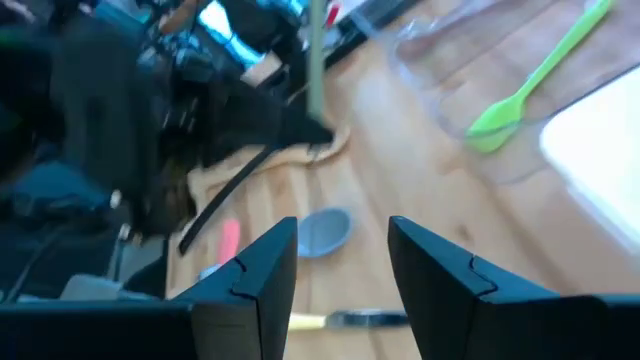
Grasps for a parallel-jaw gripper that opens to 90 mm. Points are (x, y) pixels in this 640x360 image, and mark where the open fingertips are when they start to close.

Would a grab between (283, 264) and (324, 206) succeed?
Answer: No

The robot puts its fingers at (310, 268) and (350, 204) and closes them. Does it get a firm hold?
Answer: Yes

